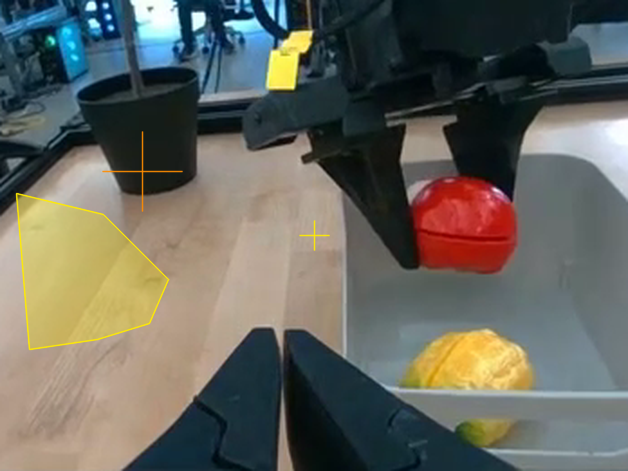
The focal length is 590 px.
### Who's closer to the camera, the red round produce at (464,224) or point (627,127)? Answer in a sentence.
Between the red round produce at (464,224) and point (627,127), the one more in the foreground is the red round produce at (464,224).

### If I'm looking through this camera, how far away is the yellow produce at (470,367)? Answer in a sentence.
The camera is separated from the yellow produce at (470,367) by 10.3 inches.

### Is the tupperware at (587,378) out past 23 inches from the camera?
Nope.

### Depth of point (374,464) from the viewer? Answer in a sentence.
The depth at point (374,464) is 2.4 inches.

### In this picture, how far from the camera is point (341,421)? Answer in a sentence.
Looking through the camera, point (341,421) is about 2.8 inches away.

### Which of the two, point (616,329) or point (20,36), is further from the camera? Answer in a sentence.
Of point (616,329) and point (20,36), the one with the larger depth is point (20,36).

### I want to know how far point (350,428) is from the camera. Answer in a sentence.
The estimated depth of point (350,428) from the camera is 2.7 inches.

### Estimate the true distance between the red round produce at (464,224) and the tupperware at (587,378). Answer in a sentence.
In the real scene, the red round produce at (464,224) and the tupperware at (587,378) are separated by 3.8 inches, point to point.

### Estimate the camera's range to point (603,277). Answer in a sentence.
Point (603,277) appears at a camera distance of 12.6 inches.

